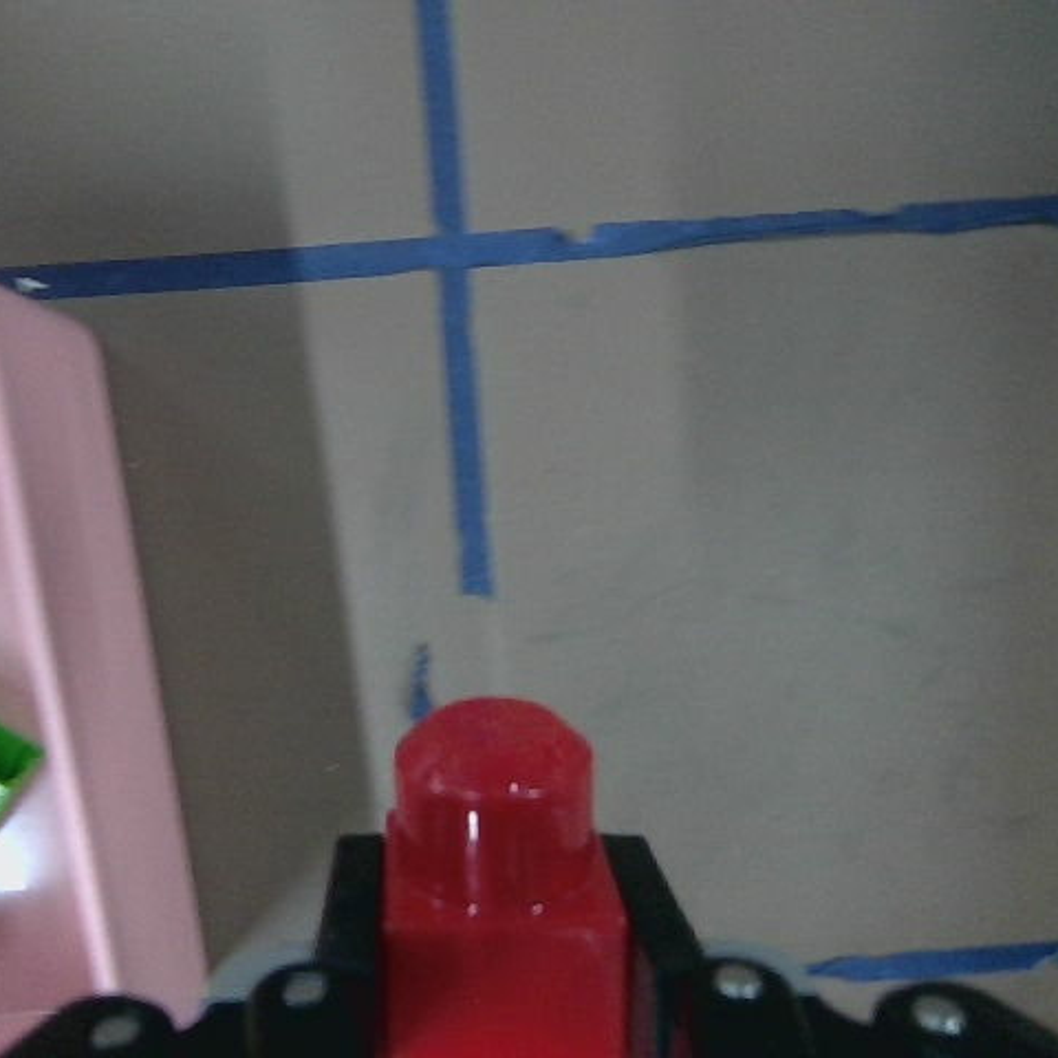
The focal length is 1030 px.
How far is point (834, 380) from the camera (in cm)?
30.7
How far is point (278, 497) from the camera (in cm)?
31.3
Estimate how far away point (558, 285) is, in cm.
30.2
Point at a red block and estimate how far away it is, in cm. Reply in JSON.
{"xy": [505, 915], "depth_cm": 13.0}
